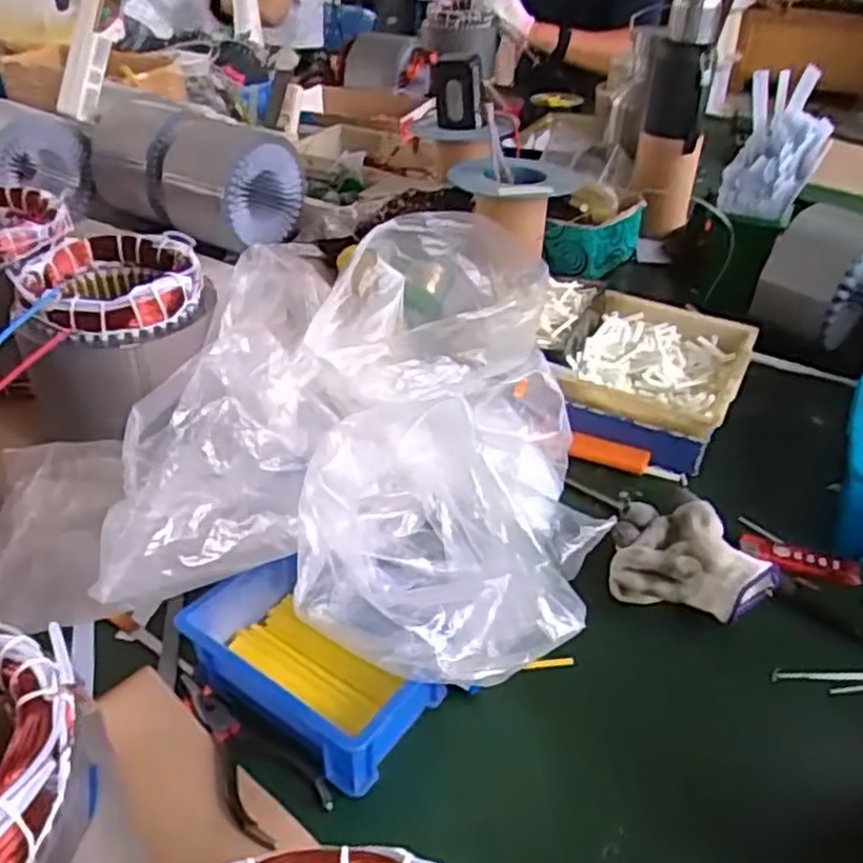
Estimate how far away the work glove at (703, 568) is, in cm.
56.1
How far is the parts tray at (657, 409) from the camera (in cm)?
71.7
